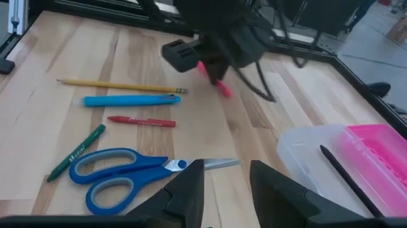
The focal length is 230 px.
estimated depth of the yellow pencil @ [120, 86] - 35 centimeters.
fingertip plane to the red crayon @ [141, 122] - 20 centimeters.
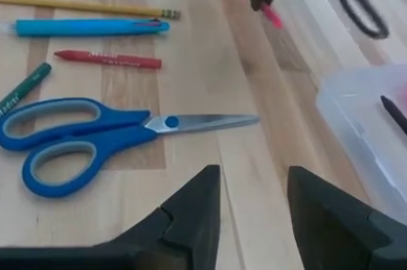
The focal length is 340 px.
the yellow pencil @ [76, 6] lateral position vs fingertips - Left by 15 centimeters.
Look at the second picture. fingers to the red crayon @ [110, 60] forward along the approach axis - 20 centimeters.
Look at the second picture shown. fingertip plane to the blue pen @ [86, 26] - 22 centimeters.
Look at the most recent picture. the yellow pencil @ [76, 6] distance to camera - 33 centimeters.
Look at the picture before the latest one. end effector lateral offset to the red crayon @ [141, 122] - Left by 10 centimeters.
